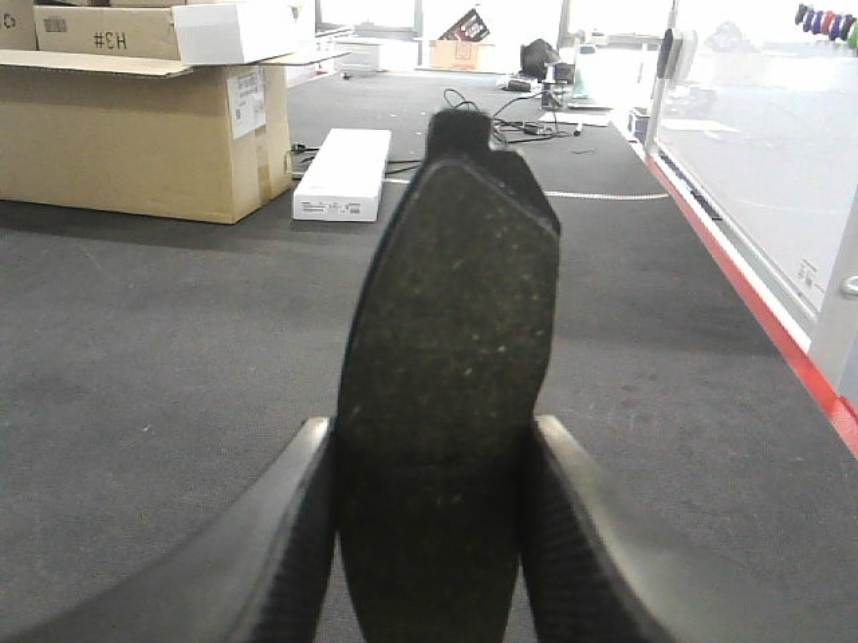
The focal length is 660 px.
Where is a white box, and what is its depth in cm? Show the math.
Position in the image: (338, 188)
Edge pixels: (305, 173), (382, 176)
Size in pixels = sqrt((382 - 305)^2 + (176 - 173)^2) = 77 px
Real size ≈ 14.0 cm
Distance from the camera = focal length * real size / size in pixels = 660 * 14.0 / 77 = 120.0 cm
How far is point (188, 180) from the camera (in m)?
1.06
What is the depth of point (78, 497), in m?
0.50
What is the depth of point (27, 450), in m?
0.55
